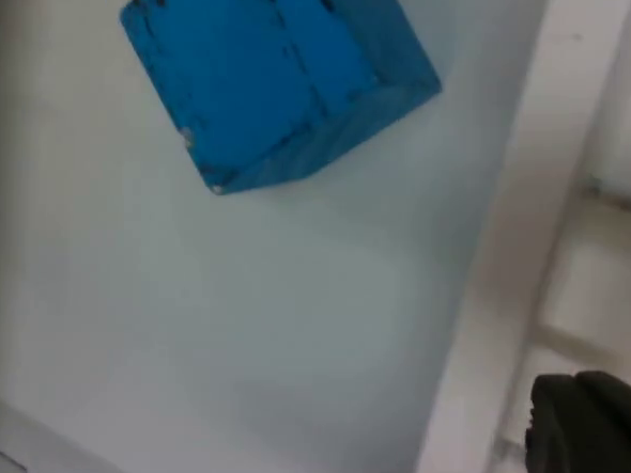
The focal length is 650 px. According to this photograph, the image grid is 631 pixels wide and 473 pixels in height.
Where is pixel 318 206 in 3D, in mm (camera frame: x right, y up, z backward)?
(1, 10, -216)

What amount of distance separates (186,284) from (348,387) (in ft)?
0.256

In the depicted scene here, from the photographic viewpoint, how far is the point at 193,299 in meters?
0.252

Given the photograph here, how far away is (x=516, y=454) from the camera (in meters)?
0.181

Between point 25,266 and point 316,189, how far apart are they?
138mm

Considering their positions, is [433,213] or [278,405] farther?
[278,405]

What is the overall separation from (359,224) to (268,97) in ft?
0.236

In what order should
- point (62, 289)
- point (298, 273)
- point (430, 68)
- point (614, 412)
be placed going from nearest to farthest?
point (614, 412) < point (430, 68) < point (298, 273) < point (62, 289)

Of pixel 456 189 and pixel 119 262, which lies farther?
pixel 119 262

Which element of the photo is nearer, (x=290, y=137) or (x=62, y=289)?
(x=290, y=137)

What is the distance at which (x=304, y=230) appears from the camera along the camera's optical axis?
221mm

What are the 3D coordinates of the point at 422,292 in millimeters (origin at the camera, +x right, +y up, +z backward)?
(32, -17, -196)

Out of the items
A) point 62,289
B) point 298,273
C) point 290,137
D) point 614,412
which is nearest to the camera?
point 614,412

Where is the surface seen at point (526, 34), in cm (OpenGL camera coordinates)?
(5.5, 5.3, -17.3)

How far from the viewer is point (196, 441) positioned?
0.258m

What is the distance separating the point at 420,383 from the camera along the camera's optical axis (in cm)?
20.0

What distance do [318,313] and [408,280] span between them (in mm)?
36

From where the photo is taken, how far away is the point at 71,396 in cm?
27.8

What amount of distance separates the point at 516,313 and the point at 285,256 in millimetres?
110

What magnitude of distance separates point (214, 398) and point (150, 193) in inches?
3.23

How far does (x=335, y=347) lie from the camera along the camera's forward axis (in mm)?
216

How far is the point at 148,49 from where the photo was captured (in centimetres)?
15.9

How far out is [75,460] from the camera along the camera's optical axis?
0.939ft
